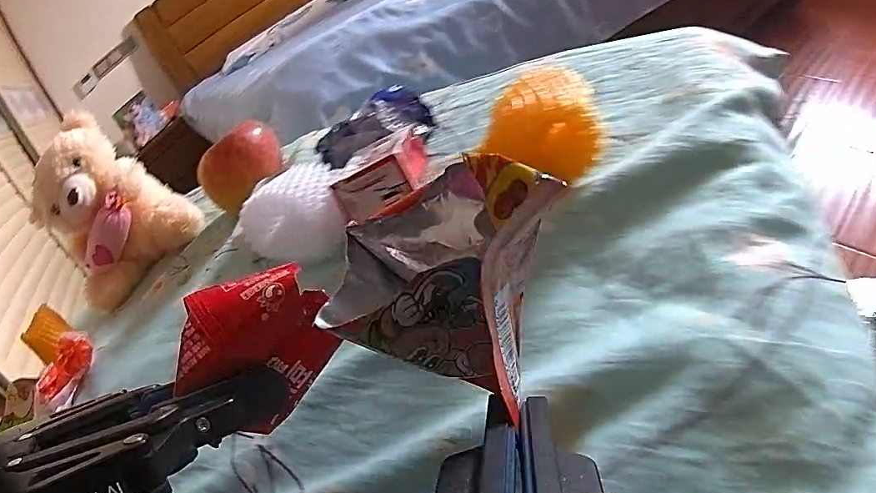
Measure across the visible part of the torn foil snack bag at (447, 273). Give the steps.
Physical span ≈ 5.3 cm
Opposite edges: (417, 365), (488, 154)
Apparent span = sqrt((488 - 417)^2 + (365 - 154)^2) = 223 px
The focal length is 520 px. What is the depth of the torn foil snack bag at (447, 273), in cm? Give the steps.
Distance from the camera = focal length * physical span / apparent span = 520 * 5.3 / 223 = 12.4 cm
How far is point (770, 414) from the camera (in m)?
0.137
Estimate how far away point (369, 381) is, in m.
0.222
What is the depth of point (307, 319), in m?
0.182
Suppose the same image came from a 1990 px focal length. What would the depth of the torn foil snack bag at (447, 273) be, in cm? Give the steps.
Distance from the camera = focal length * physical span / apparent span = 1990 * 5.3 / 223 = 47.3 cm
